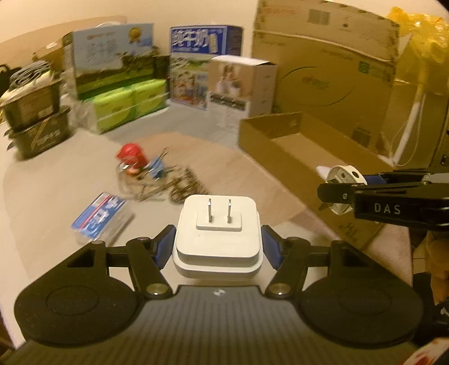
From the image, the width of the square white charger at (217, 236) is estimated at 5 cm.
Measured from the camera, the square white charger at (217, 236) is 13 cm away.
